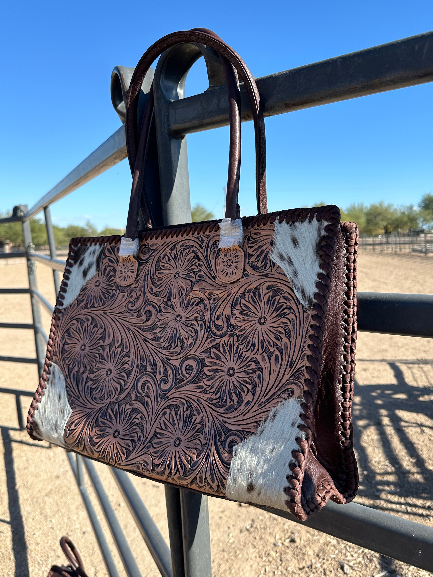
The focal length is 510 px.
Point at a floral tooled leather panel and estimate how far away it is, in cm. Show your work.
Position in the image: (182, 356)
Opposite edges: (87, 453), (272, 227)
Size in pixels = √((272 − 87)² + (453 − 227)²) = 292 px
Physical size ≈ 32.4 cm
Distance from the camera = focal length × physical size ÷ size in pixels = 510 × 32.4 ÷ 292 = 56.6 cm
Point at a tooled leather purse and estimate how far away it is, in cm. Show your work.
Position in the image: (210, 337)
Opposite edges: (176, 32), (228, 496)
Size in pixels = √((228 − 176)² + (496 − 32)²) = 467 px
Physical size ≈ 50.0 cm
Distance from the camera = focal length × physical size ÷ size in pixels = 510 × 50.0 ÷ 467 = 54.6 cm
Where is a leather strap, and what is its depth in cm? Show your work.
Position in the image: (234, 120)
Opposite edges: (193, 30), (226, 214)
Size in pixels = √((226 − 193)² + (214 − 30)²) = 187 px
Physical size ≈ 21.1 cm
Distance from the camera = focal length × physical size ÷ size in pixels = 510 × 21.1 ÷ 187 = 57.5 cm
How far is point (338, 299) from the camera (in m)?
0.508
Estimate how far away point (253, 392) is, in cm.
51.0
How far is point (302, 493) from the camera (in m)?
0.473
